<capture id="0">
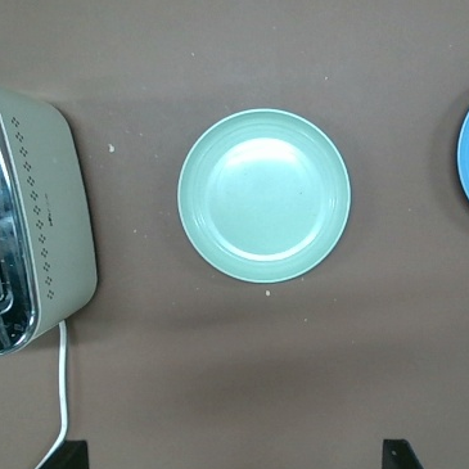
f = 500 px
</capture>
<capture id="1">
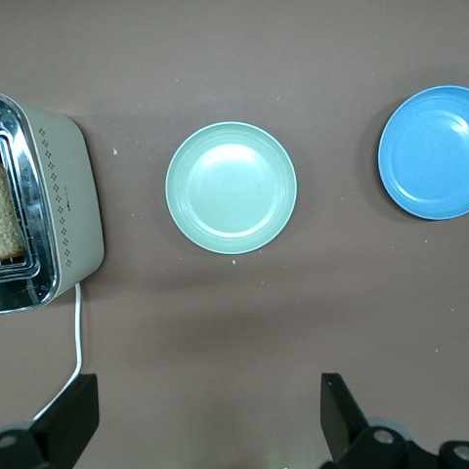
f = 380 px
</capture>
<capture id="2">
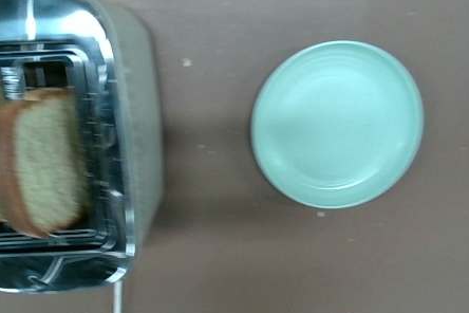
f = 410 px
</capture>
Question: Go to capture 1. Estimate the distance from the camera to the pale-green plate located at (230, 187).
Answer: 23.3 inches

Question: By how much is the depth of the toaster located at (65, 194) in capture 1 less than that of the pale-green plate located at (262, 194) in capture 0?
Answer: 4.6 inches

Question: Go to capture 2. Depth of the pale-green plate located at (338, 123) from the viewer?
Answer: 19.6 inches

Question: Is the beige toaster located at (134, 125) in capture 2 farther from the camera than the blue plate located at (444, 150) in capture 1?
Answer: no

